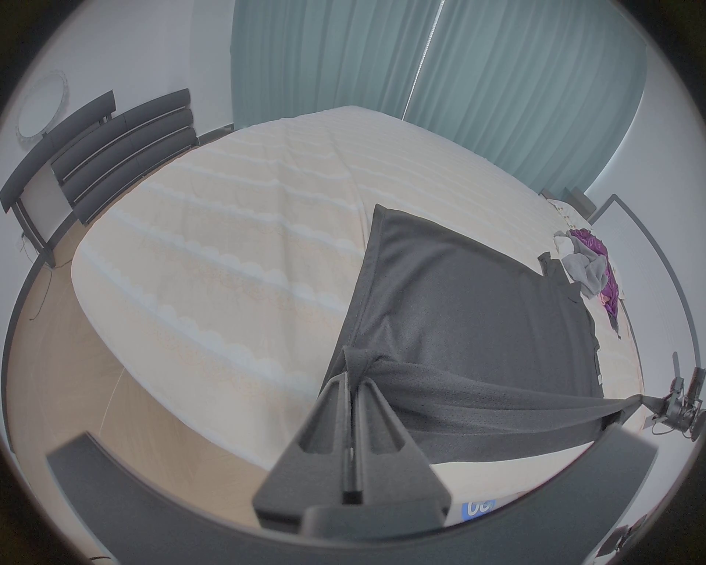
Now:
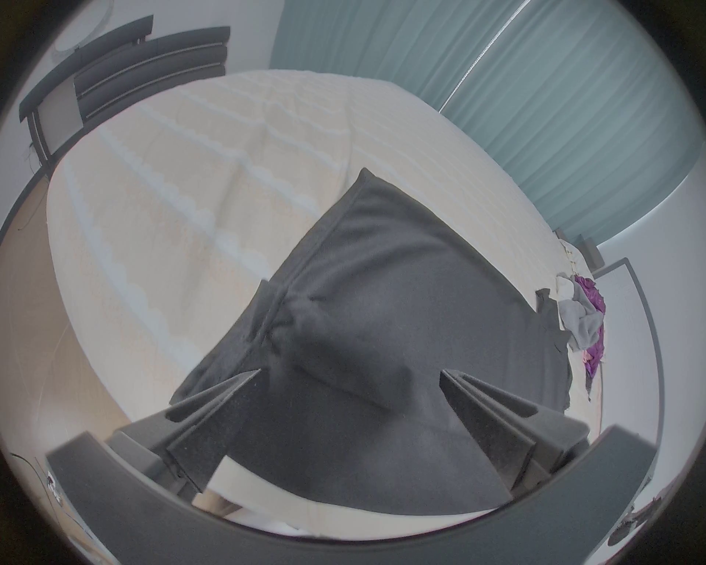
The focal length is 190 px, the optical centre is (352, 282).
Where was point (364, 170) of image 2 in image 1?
[377, 206]
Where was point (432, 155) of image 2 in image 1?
[416, 169]
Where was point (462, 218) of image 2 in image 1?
[459, 219]
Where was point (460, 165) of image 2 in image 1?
[441, 169]
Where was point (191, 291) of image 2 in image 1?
[290, 336]
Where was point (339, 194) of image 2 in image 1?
[366, 231]
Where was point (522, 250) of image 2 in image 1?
[516, 226]
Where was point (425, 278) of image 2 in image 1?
[449, 278]
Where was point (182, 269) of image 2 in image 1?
[276, 321]
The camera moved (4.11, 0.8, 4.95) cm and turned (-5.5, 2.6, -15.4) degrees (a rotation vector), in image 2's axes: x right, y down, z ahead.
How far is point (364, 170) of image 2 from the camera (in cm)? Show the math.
Same point in image 1: (377, 206)
Lens distortion: too large to triangulate
Depth ≈ 20.8 cm
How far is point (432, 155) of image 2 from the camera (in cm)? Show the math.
Same point in image 1: (416, 169)
Lens distortion: too large to triangulate
Depth ≈ 34.8 cm
